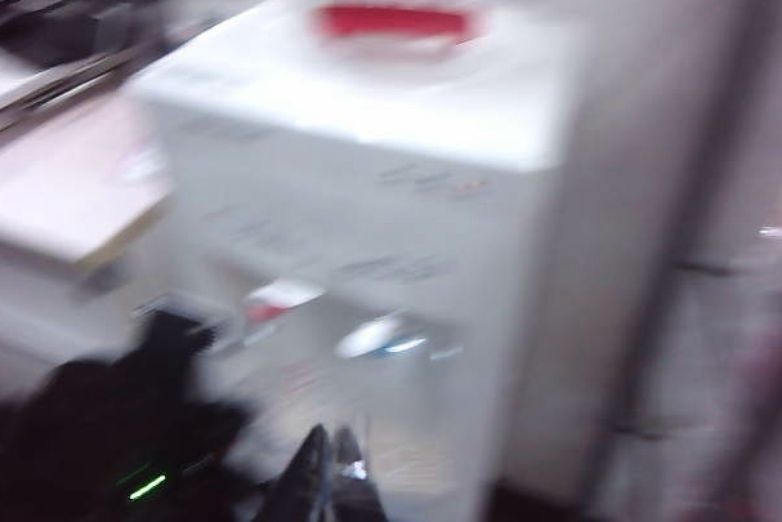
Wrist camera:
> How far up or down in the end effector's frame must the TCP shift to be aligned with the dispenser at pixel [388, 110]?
down by 6.6 centimetres
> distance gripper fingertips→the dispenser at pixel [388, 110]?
31.6 centimetres
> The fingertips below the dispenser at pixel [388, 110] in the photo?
yes
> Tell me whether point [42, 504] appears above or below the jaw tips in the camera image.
below
